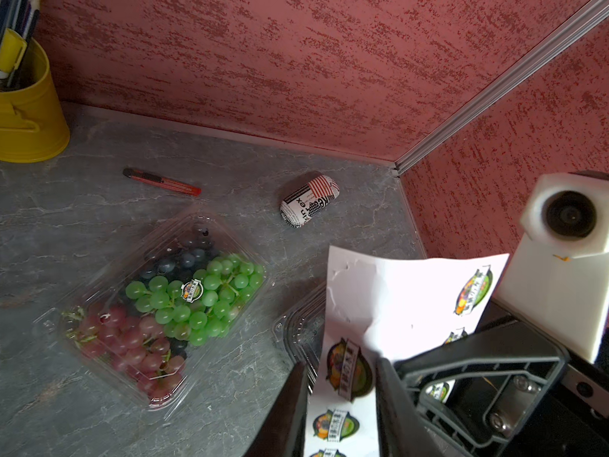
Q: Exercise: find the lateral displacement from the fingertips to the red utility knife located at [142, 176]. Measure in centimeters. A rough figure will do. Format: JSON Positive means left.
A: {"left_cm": 30}
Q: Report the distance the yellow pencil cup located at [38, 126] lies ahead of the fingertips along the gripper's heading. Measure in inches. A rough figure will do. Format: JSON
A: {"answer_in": 10}
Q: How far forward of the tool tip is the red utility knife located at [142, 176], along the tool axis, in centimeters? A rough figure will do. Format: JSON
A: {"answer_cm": 31}
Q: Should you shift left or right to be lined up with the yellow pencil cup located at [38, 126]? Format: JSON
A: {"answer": "left"}
